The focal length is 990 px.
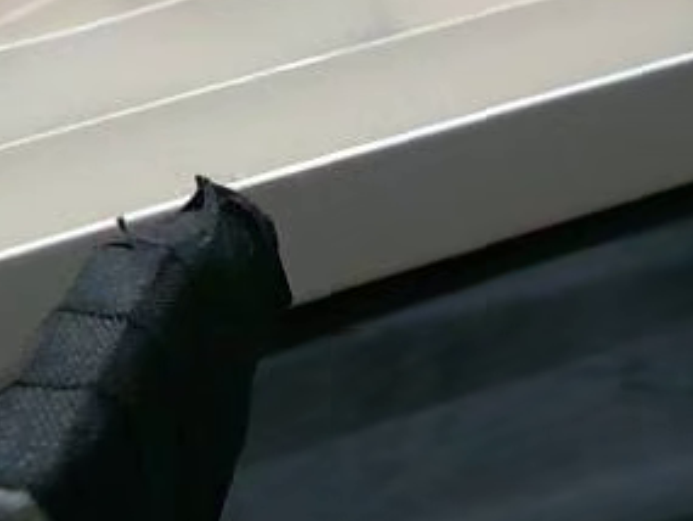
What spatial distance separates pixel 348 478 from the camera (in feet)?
0.591

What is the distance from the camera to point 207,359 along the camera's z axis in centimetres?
8.8

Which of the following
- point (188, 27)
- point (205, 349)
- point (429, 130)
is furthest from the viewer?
point (188, 27)

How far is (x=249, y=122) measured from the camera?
232mm

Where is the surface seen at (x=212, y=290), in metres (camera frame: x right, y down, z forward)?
(-0.011, 0.002, 0.089)

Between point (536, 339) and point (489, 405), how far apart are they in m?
0.018

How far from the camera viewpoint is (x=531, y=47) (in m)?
0.231

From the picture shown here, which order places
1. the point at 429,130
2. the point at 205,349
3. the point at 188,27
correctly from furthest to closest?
the point at 188,27
the point at 429,130
the point at 205,349

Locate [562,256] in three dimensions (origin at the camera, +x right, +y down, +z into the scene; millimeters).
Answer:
(46, -1, 211)

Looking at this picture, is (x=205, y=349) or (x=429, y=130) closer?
(x=205, y=349)

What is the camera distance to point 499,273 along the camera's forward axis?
0.212 metres

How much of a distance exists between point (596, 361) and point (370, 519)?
5.1cm

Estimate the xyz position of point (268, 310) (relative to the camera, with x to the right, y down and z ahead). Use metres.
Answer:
(-0.007, 0.005, 0.103)

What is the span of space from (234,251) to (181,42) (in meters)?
0.202

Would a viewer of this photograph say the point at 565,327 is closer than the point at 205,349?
No

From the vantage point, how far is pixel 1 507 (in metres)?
0.066

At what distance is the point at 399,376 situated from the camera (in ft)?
0.646

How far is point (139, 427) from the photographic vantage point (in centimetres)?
7.6

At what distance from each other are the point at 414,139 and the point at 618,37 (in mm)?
73

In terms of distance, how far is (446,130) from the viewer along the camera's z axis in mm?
195

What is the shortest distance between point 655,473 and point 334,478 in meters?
0.055

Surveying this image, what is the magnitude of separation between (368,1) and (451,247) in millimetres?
106
